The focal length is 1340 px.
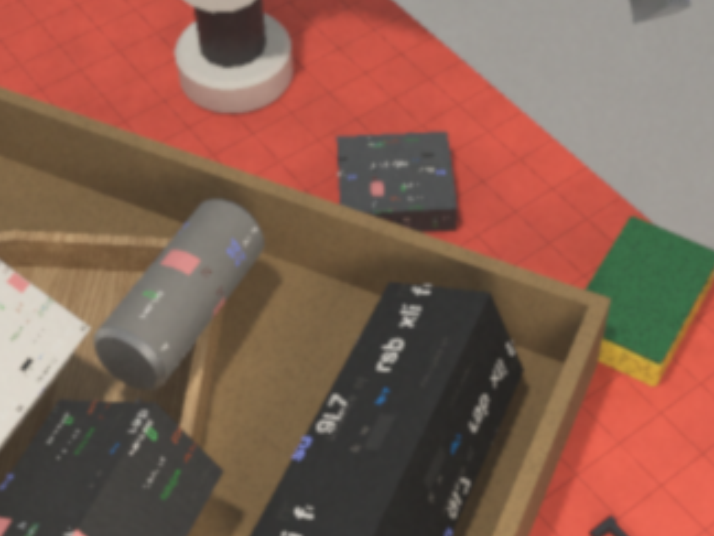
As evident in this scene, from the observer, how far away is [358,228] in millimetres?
905

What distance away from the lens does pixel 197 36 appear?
3.527 feet

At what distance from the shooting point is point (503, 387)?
2.822 feet

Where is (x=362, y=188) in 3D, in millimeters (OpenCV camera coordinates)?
(4, -59, 983)

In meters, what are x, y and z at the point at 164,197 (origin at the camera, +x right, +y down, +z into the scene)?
(-0.142, -0.052, 0.983)

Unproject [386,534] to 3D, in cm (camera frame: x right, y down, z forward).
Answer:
(1.6, 14.5, 75.3)

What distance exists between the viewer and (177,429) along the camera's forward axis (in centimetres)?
78.0

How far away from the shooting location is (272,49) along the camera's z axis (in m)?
1.064

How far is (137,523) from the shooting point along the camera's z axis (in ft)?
2.485

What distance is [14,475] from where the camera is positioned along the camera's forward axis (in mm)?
804

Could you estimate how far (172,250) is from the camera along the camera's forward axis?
2.854ft

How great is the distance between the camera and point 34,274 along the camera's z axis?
3.177ft
